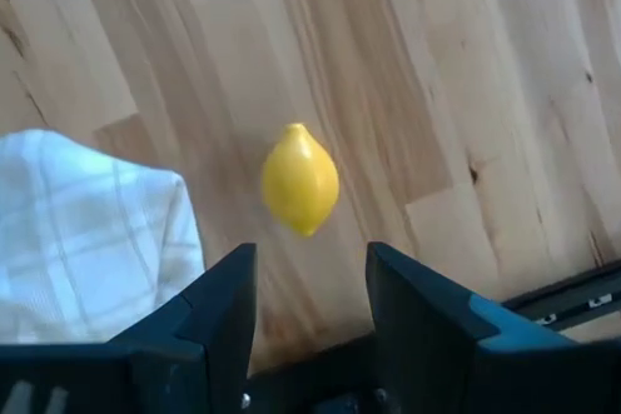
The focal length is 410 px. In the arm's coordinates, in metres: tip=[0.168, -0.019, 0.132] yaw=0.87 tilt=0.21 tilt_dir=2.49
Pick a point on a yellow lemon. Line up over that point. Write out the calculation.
Yellow lemon: pixel (299, 171)
Where the gripper would land: (296, 195)
Gap right in the picture ≈ 0.001 m
Gap up in the picture ≈ 0.013 m
Picture right, in the arm's axes = (cos(yaw), sin(yaw)) = (cos(0.87), sin(0.87)) = (0.645, 0.764)
Picture up, in the arm's axes = (-sin(yaw), cos(yaw)) = (-0.764, 0.645)
Move = gap right · picture right + gap up · picture up = 0.001 · (0.645, 0.764) + 0.013 · (-0.764, 0.645) = (-0.009, 0.009) m
New position = tip + move = (0.168, -0.019) + (-0.009, 0.009) = (0.159, -0.010) m
Distance to move = √((-0.009)² + 0.009²) = 0.013 m
Already lined up (within 0.02 m)? 0.013 < 0.02, so yes
